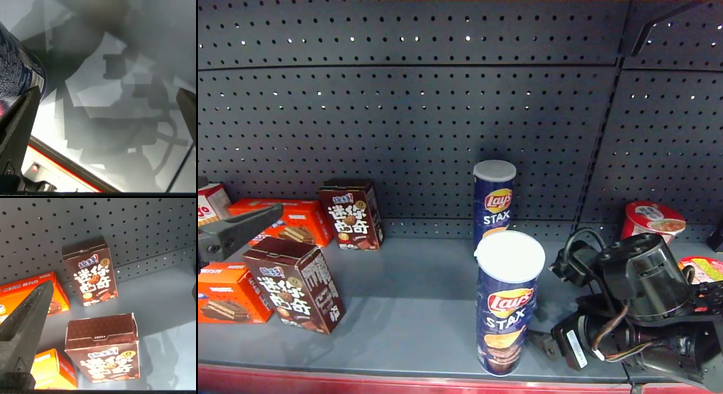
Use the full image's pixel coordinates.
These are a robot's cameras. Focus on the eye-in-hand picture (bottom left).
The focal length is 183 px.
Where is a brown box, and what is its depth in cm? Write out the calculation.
Position in the image: (103, 347)
Endpoints: (67, 354), (138, 345)
Size in pixels = sqrt((138 - 67)**2 + (354 - 345)**2) = 72 px
True size ~ 8.6 cm
Distance = focal length * true size / size in pixels = 183 * 8.6 / 72 = 21.9 cm
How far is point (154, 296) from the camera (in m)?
0.442
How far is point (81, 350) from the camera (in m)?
0.217
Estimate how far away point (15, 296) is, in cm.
37.3
